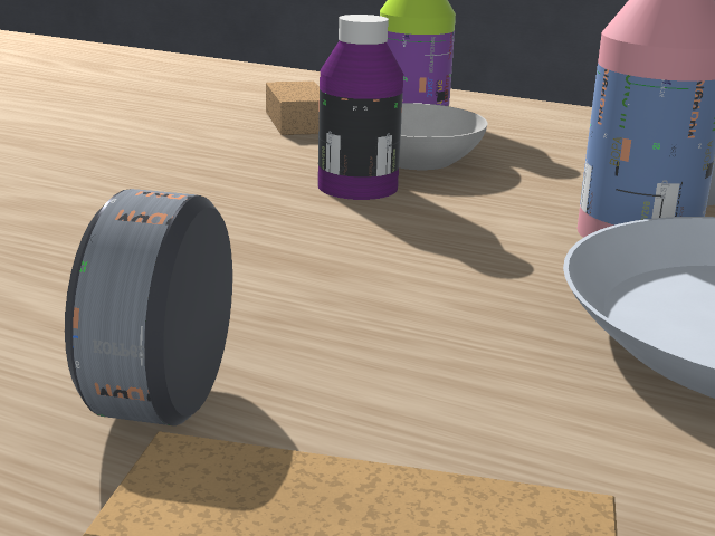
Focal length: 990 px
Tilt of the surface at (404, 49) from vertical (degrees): 0 deg
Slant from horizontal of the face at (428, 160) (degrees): 46 deg
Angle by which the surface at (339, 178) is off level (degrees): 89 deg
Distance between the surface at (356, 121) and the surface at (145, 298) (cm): 30.2 centimetres
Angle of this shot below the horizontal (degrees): 23 deg
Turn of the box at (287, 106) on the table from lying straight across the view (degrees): 76 deg
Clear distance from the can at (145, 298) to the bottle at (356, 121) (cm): 22.2 centimetres
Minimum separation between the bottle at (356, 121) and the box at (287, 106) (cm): 10.4 centimetres
